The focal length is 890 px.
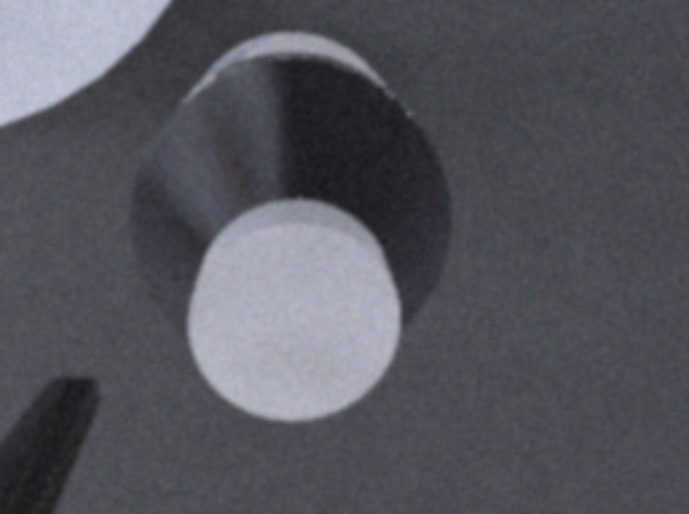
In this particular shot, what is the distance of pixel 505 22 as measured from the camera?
0.284m

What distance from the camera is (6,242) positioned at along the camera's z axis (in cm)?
29.7

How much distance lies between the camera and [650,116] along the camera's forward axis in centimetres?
29.6

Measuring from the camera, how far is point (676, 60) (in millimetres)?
291

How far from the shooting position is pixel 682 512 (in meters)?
0.345
